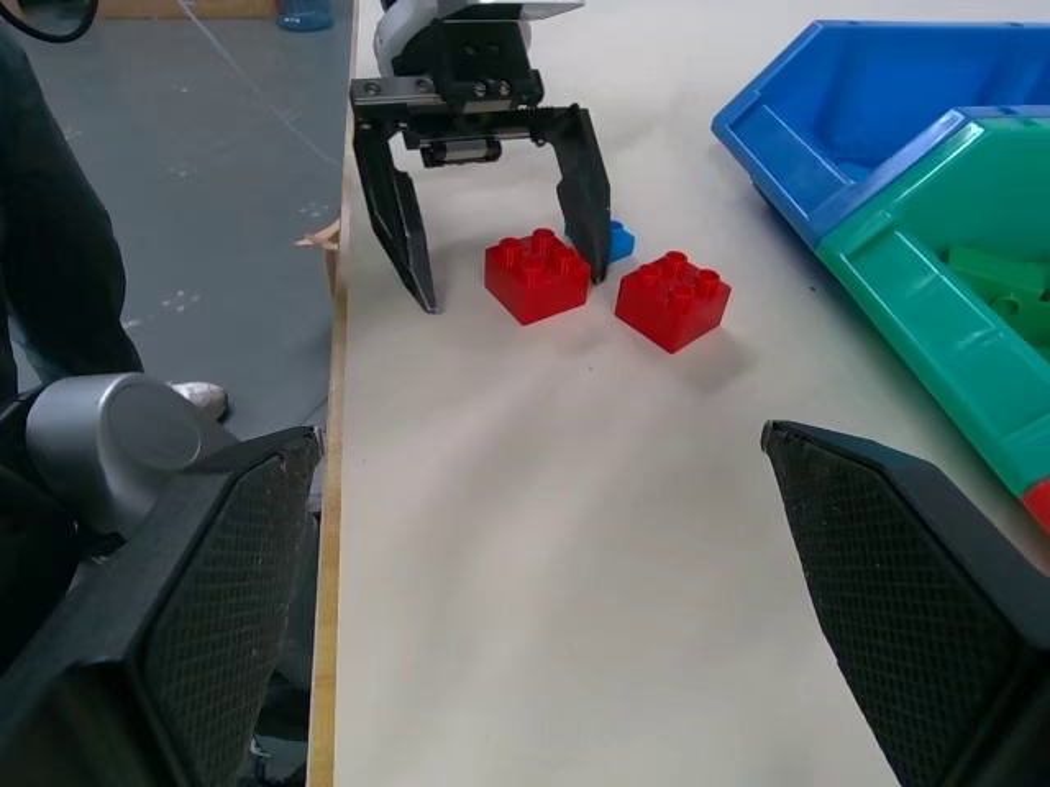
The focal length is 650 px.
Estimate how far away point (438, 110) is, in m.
0.251
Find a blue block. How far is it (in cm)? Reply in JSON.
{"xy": [855, 102], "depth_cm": 31.7}
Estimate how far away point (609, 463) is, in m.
0.207
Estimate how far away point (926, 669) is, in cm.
6.5
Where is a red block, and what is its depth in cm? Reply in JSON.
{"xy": [673, 302], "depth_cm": 23.6}
